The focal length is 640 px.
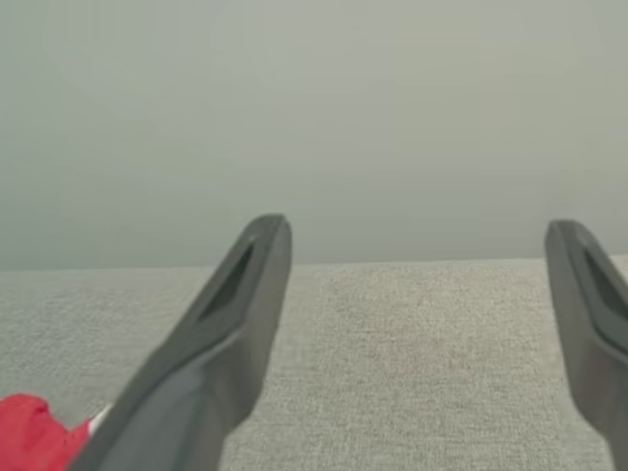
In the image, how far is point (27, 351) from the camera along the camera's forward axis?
1.073 ft

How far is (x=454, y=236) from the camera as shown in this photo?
561 mm

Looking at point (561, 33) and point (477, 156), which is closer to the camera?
point (561, 33)

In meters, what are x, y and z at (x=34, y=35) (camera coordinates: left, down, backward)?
(0.231, -0.166, -0.546)

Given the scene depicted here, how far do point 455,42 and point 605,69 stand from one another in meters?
0.118

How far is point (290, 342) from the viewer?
0.314 meters

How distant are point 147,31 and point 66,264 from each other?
0.262 metres

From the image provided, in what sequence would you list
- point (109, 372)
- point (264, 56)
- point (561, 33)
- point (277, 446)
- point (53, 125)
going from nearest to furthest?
point (277, 446) < point (109, 372) < point (561, 33) < point (264, 56) < point (53, 125)

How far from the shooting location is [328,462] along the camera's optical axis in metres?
0.248

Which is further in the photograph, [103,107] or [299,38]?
[103,107]

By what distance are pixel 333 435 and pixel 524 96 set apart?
33.3cm

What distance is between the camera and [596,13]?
0.442 metres

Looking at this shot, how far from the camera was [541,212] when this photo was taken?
1.753 ft

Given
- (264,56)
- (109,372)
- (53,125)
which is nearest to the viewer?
(109,372)

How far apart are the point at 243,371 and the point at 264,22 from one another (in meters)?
0.449

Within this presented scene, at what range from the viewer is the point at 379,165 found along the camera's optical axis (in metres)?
0.541

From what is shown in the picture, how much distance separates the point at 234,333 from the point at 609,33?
1.505 feet

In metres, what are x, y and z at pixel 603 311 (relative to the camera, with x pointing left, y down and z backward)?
(-0.039, 0.010, -0.083)

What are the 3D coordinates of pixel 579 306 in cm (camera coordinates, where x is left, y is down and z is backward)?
(-3.7, 1.0, -8.7)

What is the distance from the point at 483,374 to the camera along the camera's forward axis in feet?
0.931

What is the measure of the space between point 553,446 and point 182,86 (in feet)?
1.356

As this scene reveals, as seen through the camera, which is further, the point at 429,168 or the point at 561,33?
the point at 429,168

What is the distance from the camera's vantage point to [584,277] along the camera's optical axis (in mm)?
90
